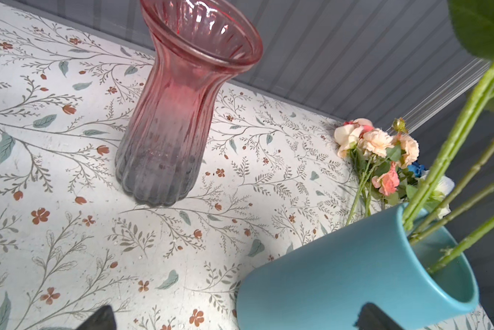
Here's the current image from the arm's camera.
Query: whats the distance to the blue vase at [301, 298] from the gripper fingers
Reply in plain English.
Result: Looks like 0.133 meters.
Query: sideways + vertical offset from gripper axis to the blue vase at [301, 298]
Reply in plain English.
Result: It's 0.055 meters to the right and 0.092 meters down.
